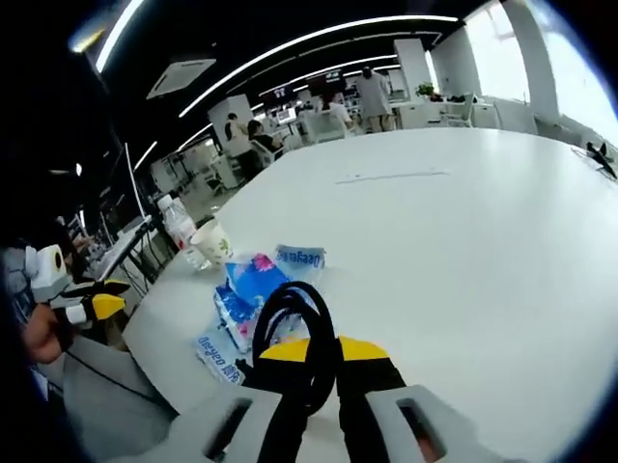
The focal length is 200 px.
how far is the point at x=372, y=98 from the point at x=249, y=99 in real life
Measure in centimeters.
roughly 345.1 cm
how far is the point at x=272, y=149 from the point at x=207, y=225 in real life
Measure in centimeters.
roughly 257.1 cm
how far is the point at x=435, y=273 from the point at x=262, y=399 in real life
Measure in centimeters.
roughly 23.3 cm
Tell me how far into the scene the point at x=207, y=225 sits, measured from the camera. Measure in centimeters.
roughly 36.9 cm
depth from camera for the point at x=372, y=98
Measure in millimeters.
roughly 2078 mm
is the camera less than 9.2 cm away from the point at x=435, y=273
no
